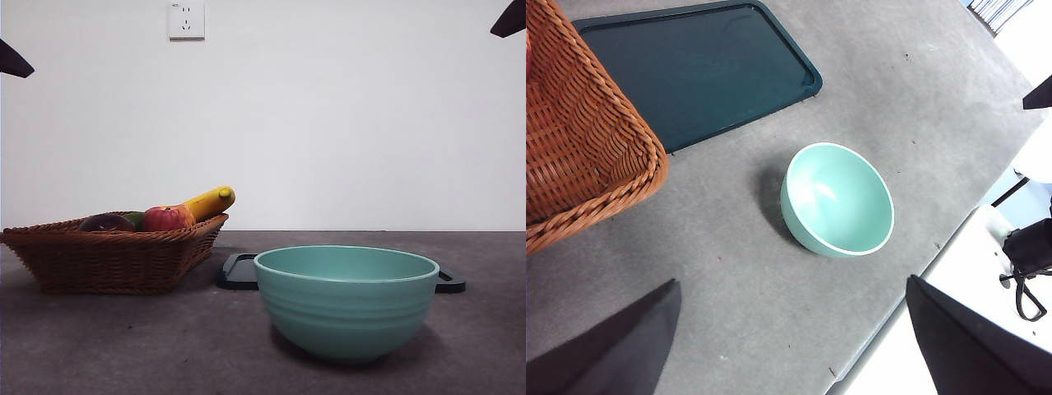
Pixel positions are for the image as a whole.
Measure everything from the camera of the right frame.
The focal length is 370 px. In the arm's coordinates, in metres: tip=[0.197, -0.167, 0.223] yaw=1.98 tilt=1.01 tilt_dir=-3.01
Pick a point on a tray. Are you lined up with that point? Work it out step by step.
Tray: at (691, 69)
Where the gripper would land if it went straight down: (690, 379)
Gap right in the picture ≈ -0.048 m
Gap up in the picture ≈ 0.302 m
Picture right, in the arm's axes = (cos(yaw), sin(yaw)) = (cos(1.98), sin(1.98)) = (-0.398, 0.917)
Picture up, in the arm's axes = (-sin(yaw), cos(yaw)) = (-0.917, -0.398)
Move = gap right × picture right + gap up × picture up = -0.048 × (-0.398, 0.917) + 0.302 × (-0.917, -0.398) = (-0.258, -0.164) m
Goal = tip + move = (0.197, -0.167) + (-0.258, -0.164) = (-0.061, -0.331) m
Distance to move = √((-0.258)² + (-0.164)²) = 0.306 m
Lined up (within 0.02 m)? 0.306 ≥ 0.02, so no
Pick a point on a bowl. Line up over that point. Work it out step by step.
Bowl: at (838, 200)
Where the gripper would land if it went straight down: (690, 379)
Gap right in the picture ≈ 0.134 m
Gap up in the picture ≈ 0.185 m
Picture right, in the arm's axes = (cos(yaw), sin(yaw)) = (cos(1.98), sin(1.98)) = (-0.398, 0.917)
Picture up, in the arm's axes = (-sin(yaw), cos(yaw)) = (-0.917, -0.398)
Move = gap right × picture right + gap up × picture up = 0.134 × (-0.398, 0.917) + 0.185 × (-0.917, -0.398) = (-0.223, 0.049) m
Goal = tip + move = (0.197, -0.167) + (-0.223, 0.049) = (-0.026, -0.118) m
Distance to move = √((-0.223)² + 0.049²) = 0.228 m
Already lined up (within 0.02 m)? 0.228 ≥ 0.02, so no
